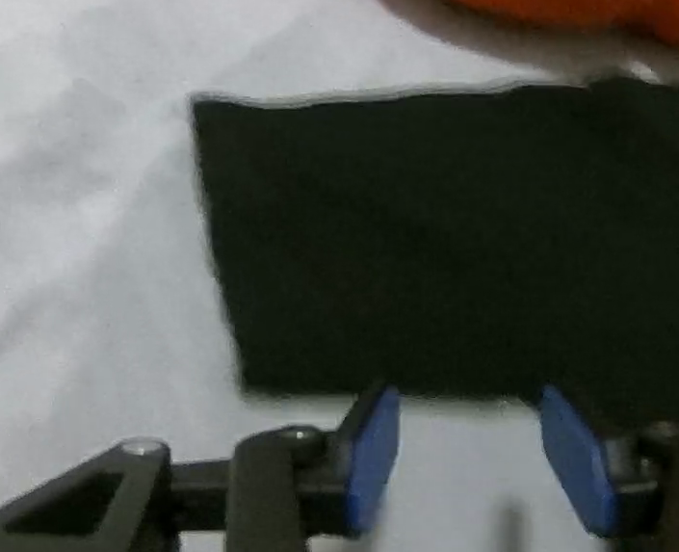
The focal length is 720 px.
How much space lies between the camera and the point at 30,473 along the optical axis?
0.186m

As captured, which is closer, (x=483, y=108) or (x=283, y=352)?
(x=283, y=352)

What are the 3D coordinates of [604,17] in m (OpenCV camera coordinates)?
(0.126, -0.126, 0.316)

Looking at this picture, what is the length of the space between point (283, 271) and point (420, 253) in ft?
0.153

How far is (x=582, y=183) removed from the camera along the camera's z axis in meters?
0.269

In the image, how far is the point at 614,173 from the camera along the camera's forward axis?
274mm

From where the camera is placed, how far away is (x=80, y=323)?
0.711 ft

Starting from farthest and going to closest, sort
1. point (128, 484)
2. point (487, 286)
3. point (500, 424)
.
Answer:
point (487, 286), point (500, 424), point (128, 484)

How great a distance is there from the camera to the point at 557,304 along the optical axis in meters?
0.233

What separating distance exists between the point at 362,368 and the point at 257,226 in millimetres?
62

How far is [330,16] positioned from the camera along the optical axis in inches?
12.98

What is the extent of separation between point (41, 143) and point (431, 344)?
0.546ft

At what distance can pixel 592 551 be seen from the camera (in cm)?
18.7

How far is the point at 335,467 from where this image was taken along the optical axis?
103 millimetres

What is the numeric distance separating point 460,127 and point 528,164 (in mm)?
32

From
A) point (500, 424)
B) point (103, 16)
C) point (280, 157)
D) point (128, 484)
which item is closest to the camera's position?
point (128, 484)

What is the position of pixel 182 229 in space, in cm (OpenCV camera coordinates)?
(-5.4, -1.5, 24.3)

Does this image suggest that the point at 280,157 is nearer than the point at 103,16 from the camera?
Yes

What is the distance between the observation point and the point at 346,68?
306mm

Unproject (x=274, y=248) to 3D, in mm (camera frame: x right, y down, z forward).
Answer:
(-22, -9, 239)

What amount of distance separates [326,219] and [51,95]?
0.132 m

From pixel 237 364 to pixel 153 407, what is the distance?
29 millimetres

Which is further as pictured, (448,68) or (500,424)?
(448,68)
